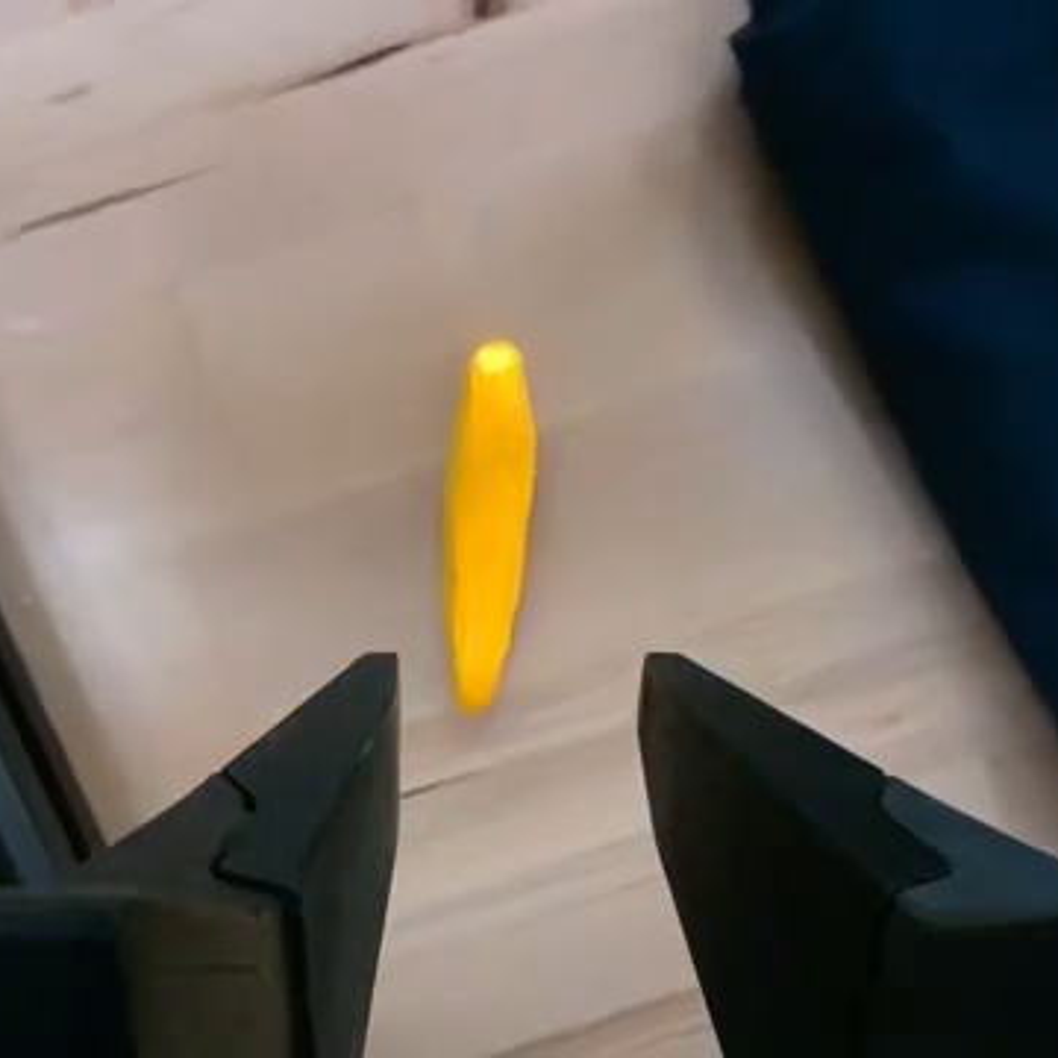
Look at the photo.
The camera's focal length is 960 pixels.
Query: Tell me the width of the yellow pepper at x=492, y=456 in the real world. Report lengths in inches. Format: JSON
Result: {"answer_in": 0.6}
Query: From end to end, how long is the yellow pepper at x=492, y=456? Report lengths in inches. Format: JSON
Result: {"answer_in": 2.7}
